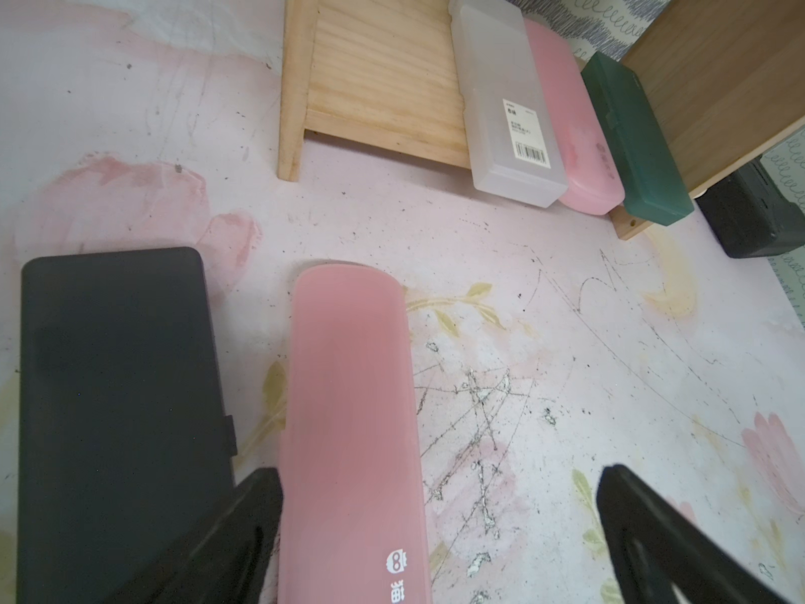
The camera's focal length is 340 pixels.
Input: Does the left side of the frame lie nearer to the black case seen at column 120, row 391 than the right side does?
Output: yes
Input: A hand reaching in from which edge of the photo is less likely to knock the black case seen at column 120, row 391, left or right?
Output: right
